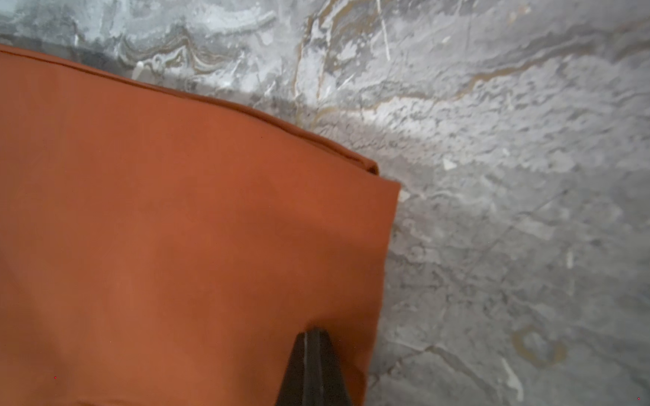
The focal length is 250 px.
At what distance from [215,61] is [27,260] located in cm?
15.6

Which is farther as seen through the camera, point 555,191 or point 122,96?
point 122,96

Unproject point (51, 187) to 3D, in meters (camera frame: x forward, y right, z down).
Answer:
(0.141, -0.161, -0.008)

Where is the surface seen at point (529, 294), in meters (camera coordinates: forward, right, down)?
(0.086, 0.069, 0.029)

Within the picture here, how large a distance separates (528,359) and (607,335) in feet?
0.07

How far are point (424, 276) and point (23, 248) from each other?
222 millimetres

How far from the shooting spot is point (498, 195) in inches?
3.54

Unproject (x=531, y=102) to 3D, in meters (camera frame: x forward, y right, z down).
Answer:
(0.089, 0.071, -0.032)

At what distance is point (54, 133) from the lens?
0.470ft

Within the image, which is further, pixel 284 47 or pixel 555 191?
pixel 284 47

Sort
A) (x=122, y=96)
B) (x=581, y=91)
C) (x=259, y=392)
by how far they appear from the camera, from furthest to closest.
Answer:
(x=122, y=96) → (x=259, y=392) → (x=581, y=91)

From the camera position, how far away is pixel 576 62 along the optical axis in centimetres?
8.6

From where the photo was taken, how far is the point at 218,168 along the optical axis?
114 mm

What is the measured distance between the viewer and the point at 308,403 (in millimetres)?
64

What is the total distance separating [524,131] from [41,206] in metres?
0.24

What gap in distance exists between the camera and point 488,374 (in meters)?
0.09

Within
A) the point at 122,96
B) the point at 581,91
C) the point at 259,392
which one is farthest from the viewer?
the point at 122,96

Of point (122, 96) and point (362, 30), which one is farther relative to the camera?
point (122, 96)

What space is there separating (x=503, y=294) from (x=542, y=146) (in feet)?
0.16

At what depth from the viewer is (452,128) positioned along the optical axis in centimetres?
9.5

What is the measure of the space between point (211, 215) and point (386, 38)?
4.07 inches

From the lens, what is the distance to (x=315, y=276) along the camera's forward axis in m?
0.10

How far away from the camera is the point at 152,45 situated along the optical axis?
139 mm
